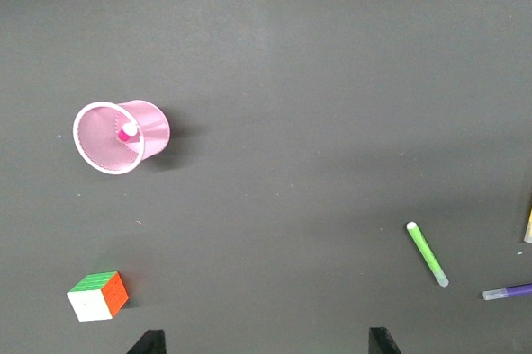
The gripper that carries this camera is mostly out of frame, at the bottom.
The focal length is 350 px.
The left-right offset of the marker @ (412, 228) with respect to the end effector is 7.9 in to the right.
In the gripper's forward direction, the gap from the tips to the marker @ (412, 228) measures 15.2 in.
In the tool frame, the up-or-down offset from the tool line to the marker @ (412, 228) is 0.5 in up.
